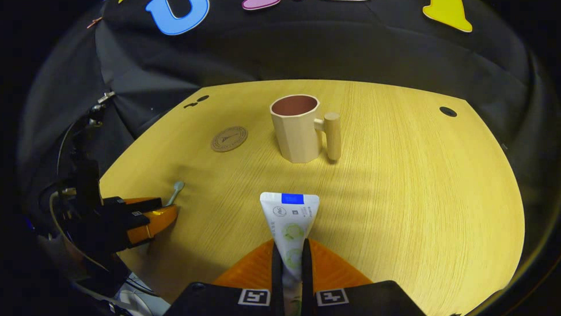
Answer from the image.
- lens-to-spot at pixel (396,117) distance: 13.7 inches.
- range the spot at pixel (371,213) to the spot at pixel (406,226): 2.2 inches.
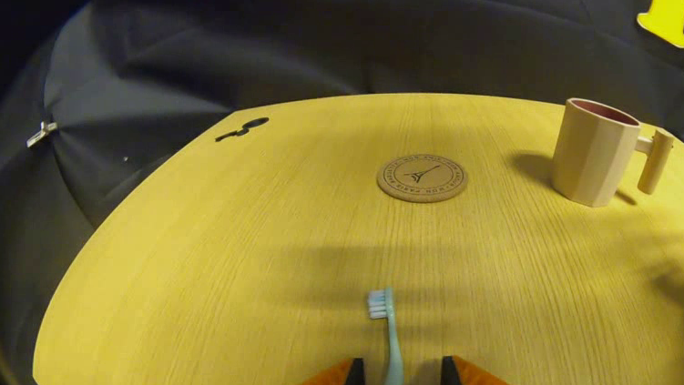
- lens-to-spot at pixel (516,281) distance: 6.5 inches.
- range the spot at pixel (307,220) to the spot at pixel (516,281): 7.3 inches.
